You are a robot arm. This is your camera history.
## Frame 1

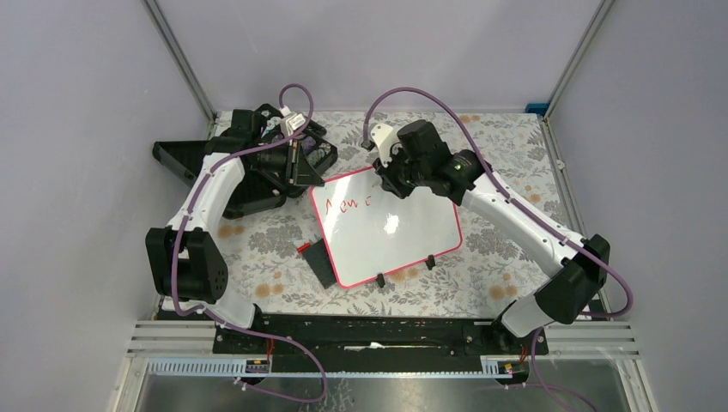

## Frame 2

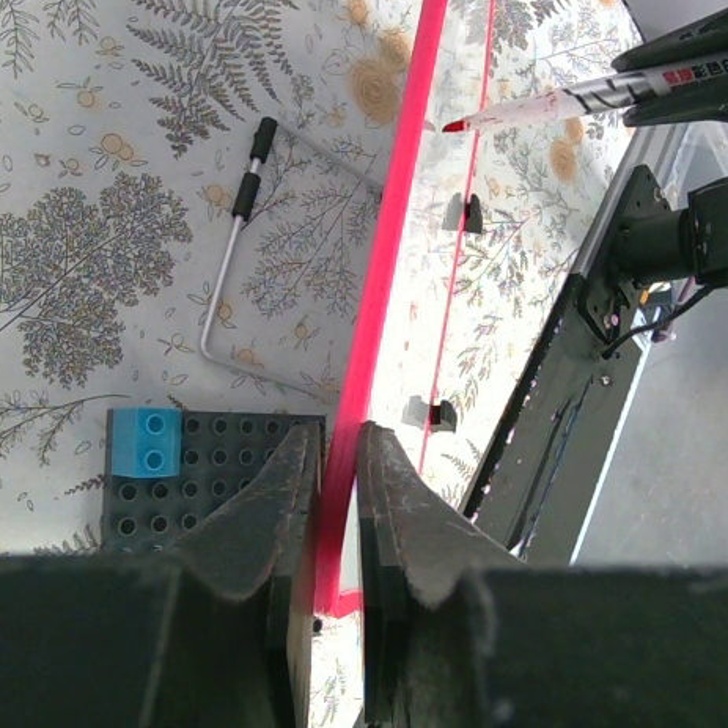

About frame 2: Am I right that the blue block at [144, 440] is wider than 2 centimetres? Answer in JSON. {"result": true}
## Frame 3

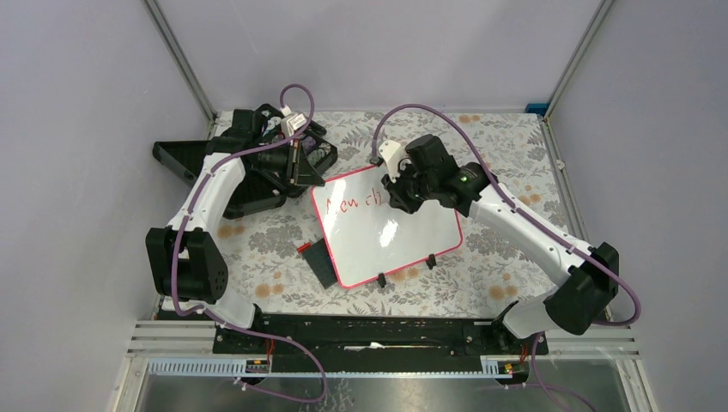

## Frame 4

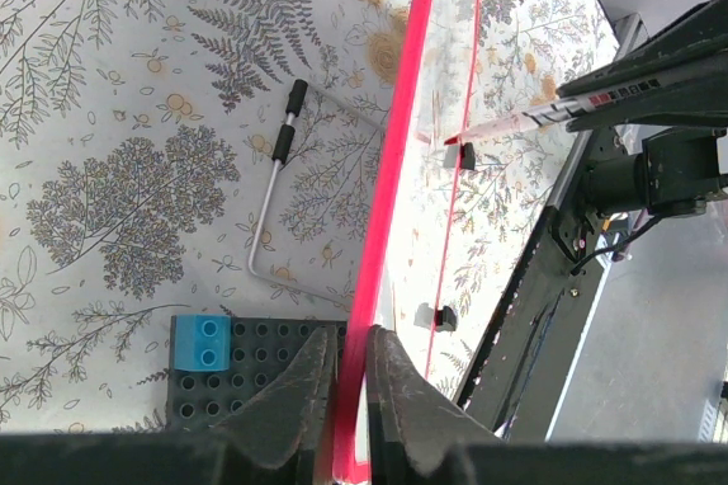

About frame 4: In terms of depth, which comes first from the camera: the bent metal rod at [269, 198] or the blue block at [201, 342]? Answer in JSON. {"result": "blue block"}
